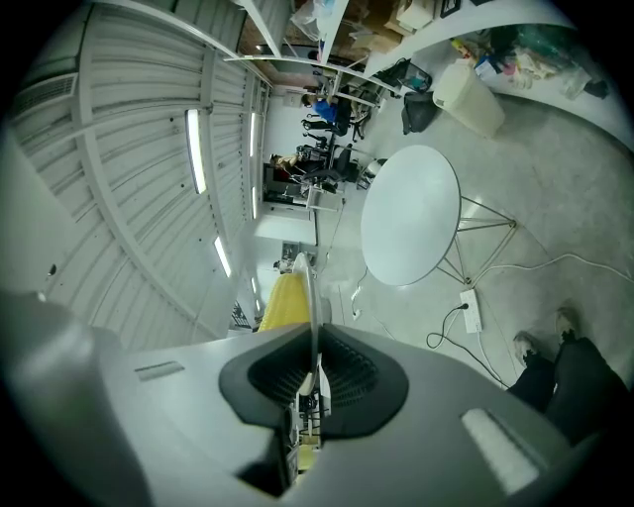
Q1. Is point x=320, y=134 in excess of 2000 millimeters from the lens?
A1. yes

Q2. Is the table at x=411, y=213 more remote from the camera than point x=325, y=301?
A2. no

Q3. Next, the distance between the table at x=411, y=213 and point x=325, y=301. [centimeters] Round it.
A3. roughly 281 centimeters

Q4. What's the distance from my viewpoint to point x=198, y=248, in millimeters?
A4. roughly 2373 millimeters

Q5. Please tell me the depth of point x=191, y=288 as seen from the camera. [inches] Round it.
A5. roughly 87 inches

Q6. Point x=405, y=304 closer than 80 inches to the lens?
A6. yes

